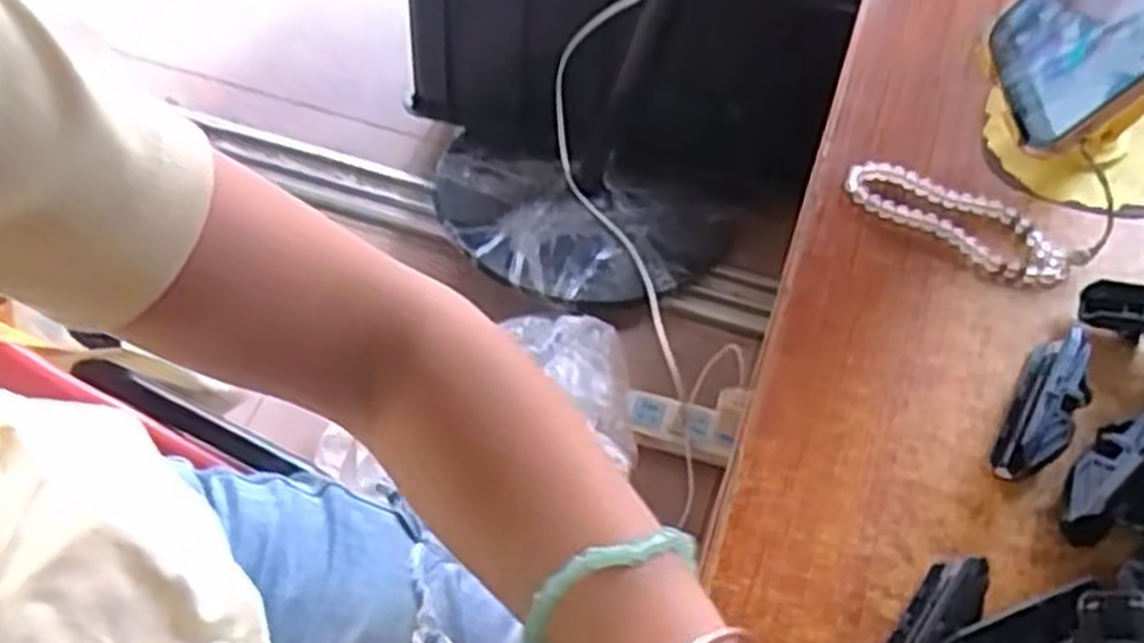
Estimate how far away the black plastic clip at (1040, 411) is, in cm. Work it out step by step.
Edge pixels: (1078, 324), (1019, 480)
Physical size ≈ 6.7 cm
Size in pixels = √((1078 − 1019)² + (480 − 324)²) = 167 px
Focal length ≈ 960 px
Depth = focal length × physical size / size in pixels = 960 × 6.7 / 167 = 38.5 cm
